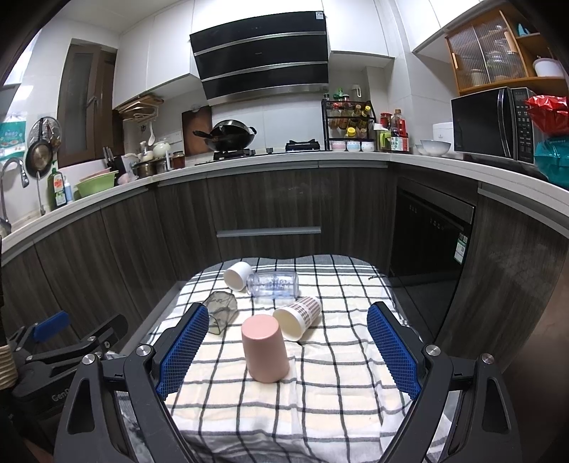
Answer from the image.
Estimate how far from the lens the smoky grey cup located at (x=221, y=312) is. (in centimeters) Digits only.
45.5
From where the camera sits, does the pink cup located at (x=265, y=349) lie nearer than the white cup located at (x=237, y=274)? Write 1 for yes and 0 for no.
1
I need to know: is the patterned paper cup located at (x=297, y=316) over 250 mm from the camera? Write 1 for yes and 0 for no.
1
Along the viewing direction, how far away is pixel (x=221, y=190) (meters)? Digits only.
1.110
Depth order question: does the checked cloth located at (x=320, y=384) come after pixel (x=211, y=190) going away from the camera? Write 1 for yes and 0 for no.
0
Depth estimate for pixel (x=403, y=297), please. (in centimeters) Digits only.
98.8
